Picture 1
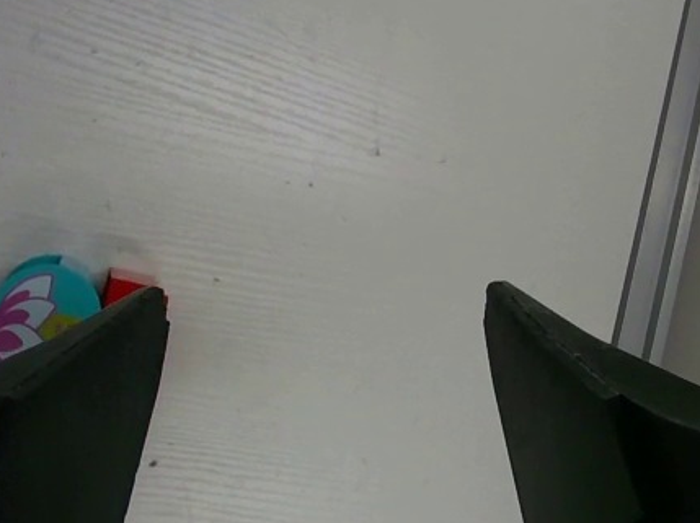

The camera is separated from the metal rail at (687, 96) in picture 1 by 0.408 m.
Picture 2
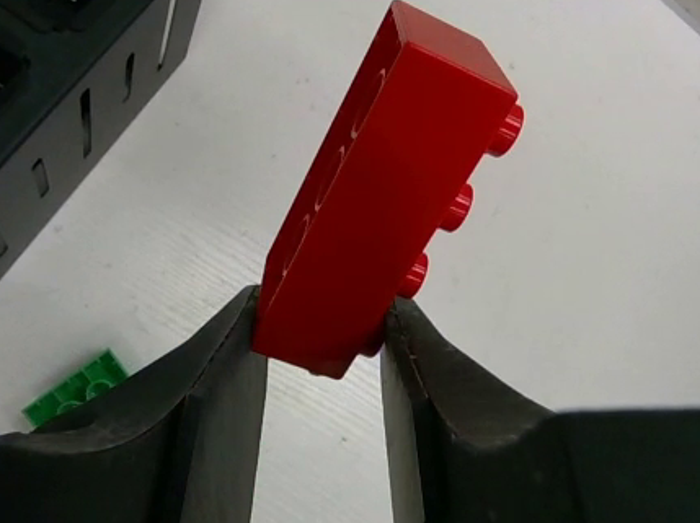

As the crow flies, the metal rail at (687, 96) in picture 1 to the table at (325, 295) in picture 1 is 0.276 m.
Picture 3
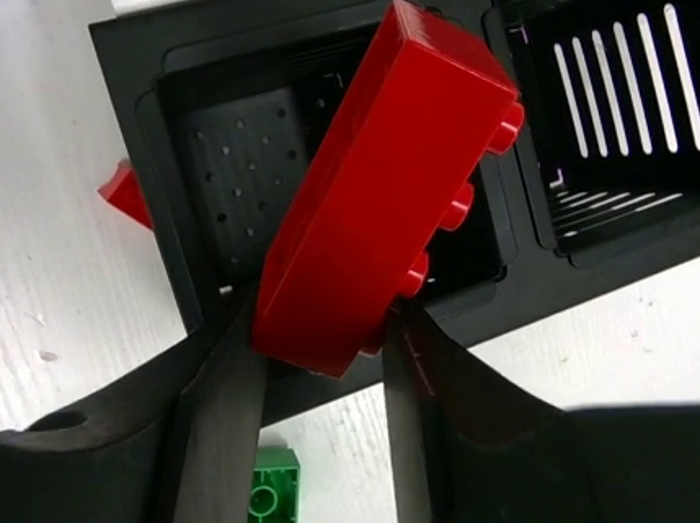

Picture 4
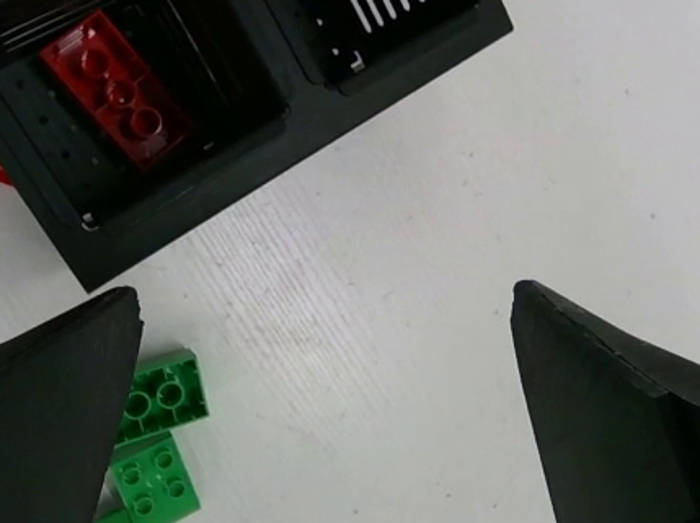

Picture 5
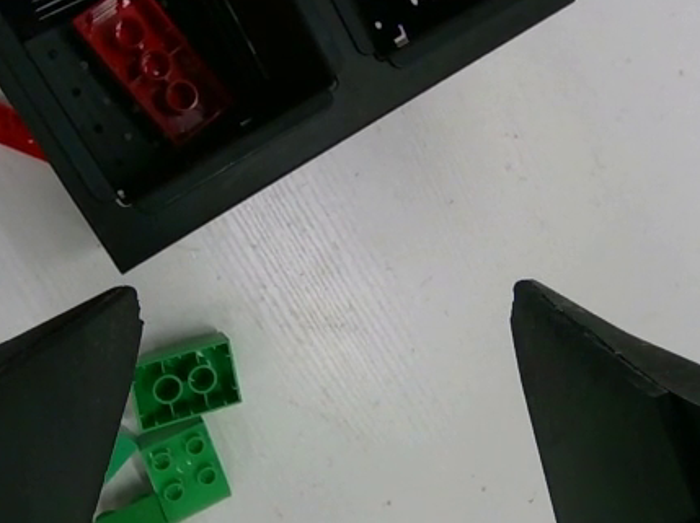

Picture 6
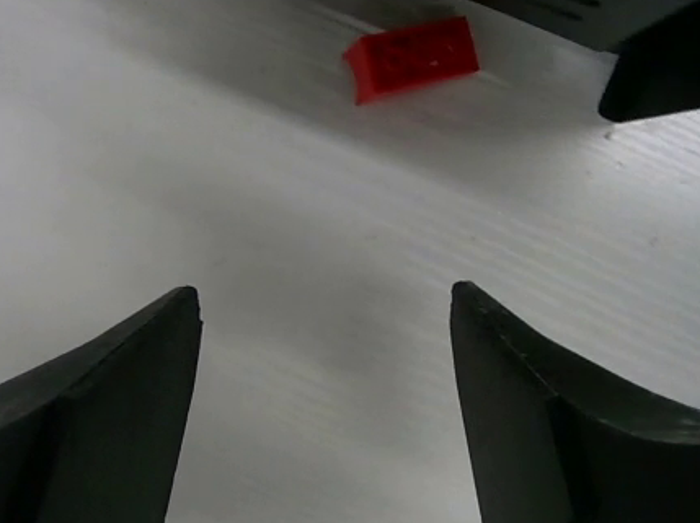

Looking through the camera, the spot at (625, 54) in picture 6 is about 0.173 m away.
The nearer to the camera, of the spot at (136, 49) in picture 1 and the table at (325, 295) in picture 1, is the spot at (136, 49) in picture 1.
